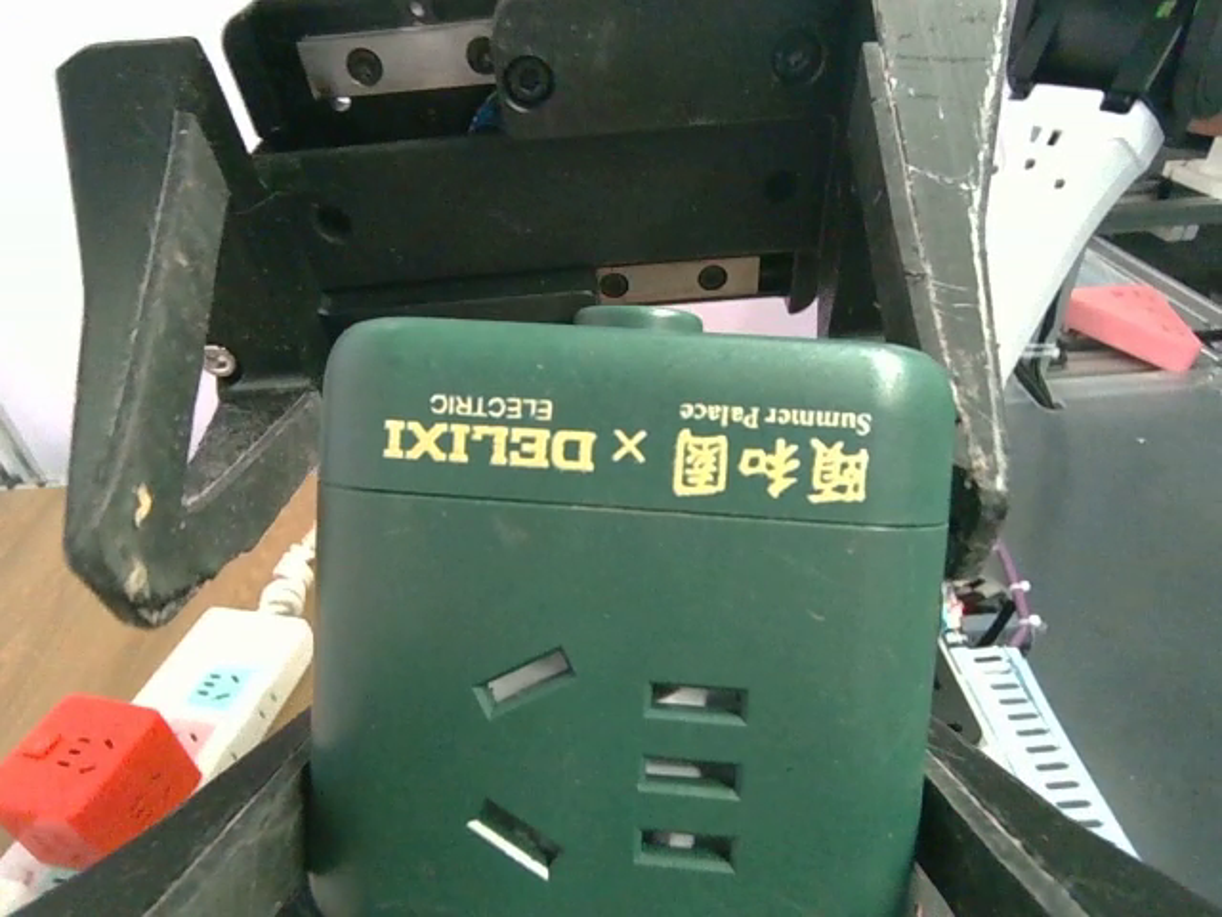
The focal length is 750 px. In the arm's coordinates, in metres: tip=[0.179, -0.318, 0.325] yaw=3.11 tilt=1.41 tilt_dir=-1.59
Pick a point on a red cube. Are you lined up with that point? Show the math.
Red cube: at (100, 772)
Going straight down, the gripper lands at: (613, 735)
Offset right in the image ~ -0.259 m
Offset up in the image ~ 0.148 m (measured in the arm's xy plane; from this camera angle, the point appears below the landing spot)
Image right, in the arm's axes = (cos(yaw), sin(yaw)) = (cos(3.11), sin(3.11)) = (-1.000, 0.032)
Image up, in the arm's axes = (-sin(yaw), cos(yaw)) = (-0.032, -1.000)
Move = offset right * image right + offset up * image up = -0.259 * (-1.000, 0.032) + 0.148 * (-0.032, -1.000) = (0.254, -0.156) m
New position = tip + move = (0.179, -0.318) + (0.254, -0.156) = (0.433, -0.474) m
Length of the move = sqrt(0.254**2 + (-0.156)**2) = 0.298 m
Lined up (within 0.02 m)? 0.298 >= 0.02, so no
